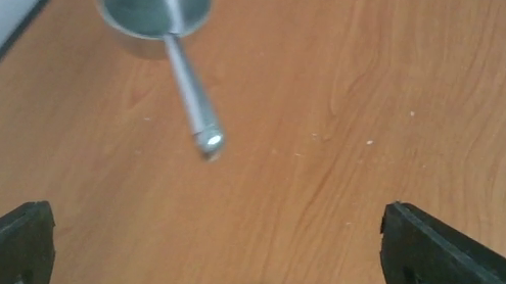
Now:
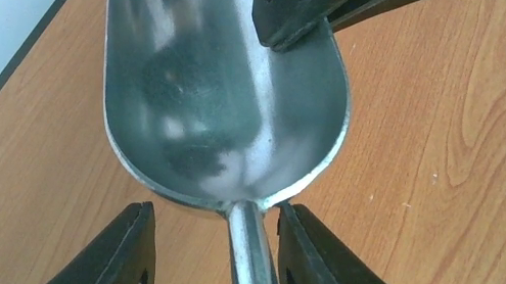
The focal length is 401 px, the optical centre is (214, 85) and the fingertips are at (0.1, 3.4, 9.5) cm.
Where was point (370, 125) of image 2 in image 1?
[273, 106]
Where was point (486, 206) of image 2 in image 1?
[343, 151]
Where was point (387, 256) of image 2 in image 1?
[285, 187]
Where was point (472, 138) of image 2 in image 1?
[336, 109]
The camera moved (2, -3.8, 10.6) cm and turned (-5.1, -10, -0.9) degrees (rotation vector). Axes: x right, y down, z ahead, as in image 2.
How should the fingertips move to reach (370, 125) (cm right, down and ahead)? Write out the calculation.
In image 1: (273, 106)
Lens distortion: small
Corrected for the turn = (273, 106) rotated by (5.1, 10, 0.9) degrees = (347, 72)
Parallax in y = 72 - 125 = -53 px
Pixels from centre = 72 - 85 = -13 px
Depth = (focal length × move down - pixels from centre × move ahead) / parallax = (401 × (-3.8) - (-13) × 10.6) / (-53) = (-1523.8 - (-137.8)) / (-53) = -1386 / (-53) = 26.2 cm
Right of the camera = (x - centre x) × depth / focal length = (370 - 214) × 26.2 / 401 = 10.2 cm
Down from the camera = (y - centre y) × depth / focal length = (125 - 85) × 26.2 / 401 = 2.6 cm
Offset = (right, down, depth) - fingertips = (10.2, 2.6, 26.2) - (0.1, 3.4, 9.5) = (10.1, -0.8, 16.7) cm
Between the fingers? no
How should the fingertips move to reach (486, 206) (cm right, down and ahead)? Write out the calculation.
In image 1: (343, 151)
Lens distortion: small
Corrected for the turn = (343, 151) rotated by (5.1, 10, 0.9) degrees = (423, 121)
Parallax in y = 121 - 206 = -85 px
Pixels from centre = 121 - 85 = 36 px
Depth = (focal length × move down - pixels from centre × move ahead) / parallax = (401 × (-3.8) - 36 × 10.6) / (-85) = (-1523.8 - 381.6) / (-85) = -1905.4 / (-85) = 22.4 cm
Right of the camera ≈ 15.4 cm
Down from the camera ≈ 6.9 cm
Offset = (right, down, depth) - fingertips = (15.4, 6.9, 22.4) - (0.1, 3.4, 9.5) = (15.3, 3.5, 12.9) cm
Between the fingers? no
